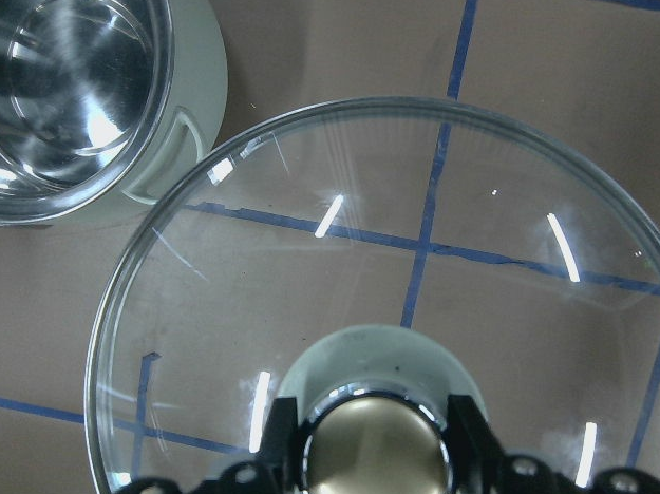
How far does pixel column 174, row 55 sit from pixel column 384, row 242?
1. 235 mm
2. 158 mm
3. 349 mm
1. 235 mm
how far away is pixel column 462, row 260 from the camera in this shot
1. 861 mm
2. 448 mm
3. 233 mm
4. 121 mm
2. 448 mm
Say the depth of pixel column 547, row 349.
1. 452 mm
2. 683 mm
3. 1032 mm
1. 452 mm
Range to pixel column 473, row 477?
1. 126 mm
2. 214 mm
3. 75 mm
1. 126 mm
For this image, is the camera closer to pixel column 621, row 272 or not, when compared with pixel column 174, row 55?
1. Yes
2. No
2. No
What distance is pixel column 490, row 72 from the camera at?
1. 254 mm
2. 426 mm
2. 426 mm
